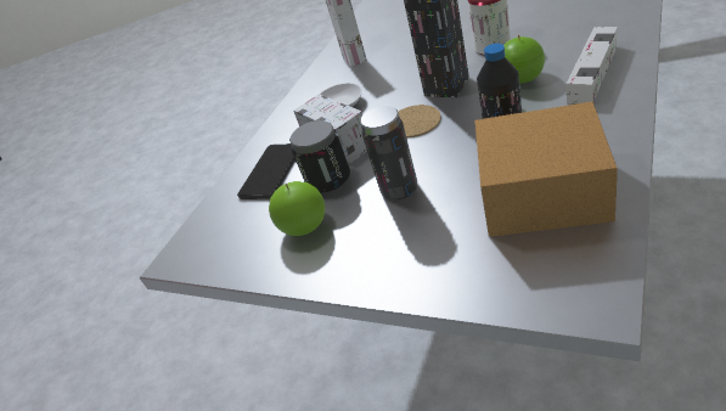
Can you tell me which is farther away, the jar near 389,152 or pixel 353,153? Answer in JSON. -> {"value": "pixel 353,153"}
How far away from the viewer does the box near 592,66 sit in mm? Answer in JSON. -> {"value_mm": 975}
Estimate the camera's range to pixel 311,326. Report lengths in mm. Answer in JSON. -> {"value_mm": 1631}
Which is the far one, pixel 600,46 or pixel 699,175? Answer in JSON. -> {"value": "pixel 699,175"}
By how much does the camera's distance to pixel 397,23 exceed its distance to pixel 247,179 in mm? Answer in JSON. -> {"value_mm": 355}
